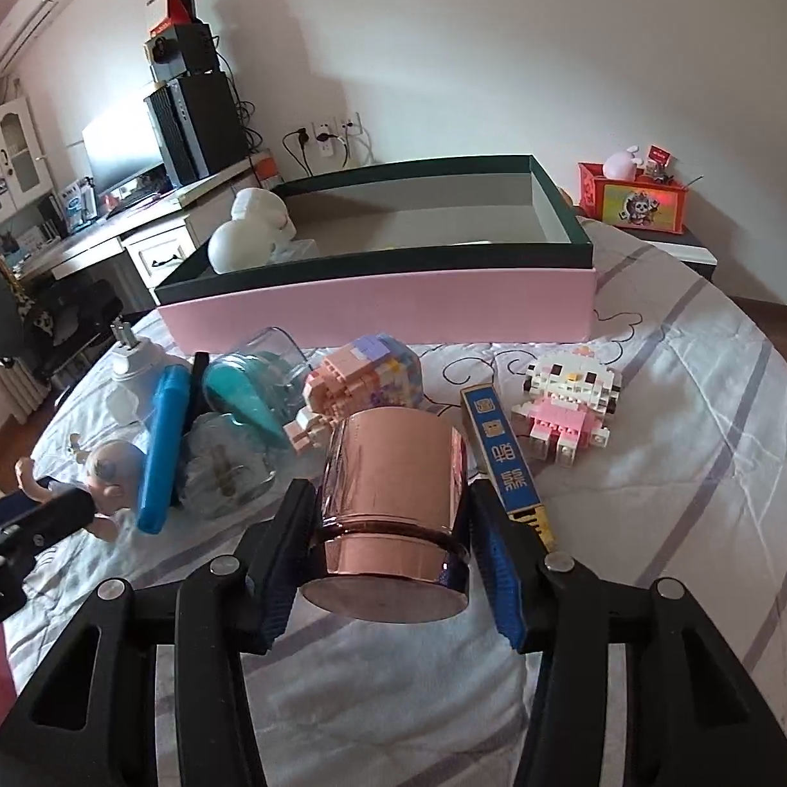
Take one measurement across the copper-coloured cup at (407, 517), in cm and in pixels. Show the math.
Actual size ≈ 3.9 cm
Opposite edges: (321, 504), (466, 526)
Size in pixels = sqrt((466 - 321)^2 + (526 - 504)^2) = 147 px
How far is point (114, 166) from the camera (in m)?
1.16
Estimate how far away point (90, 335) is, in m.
1.37
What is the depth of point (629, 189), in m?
0.88
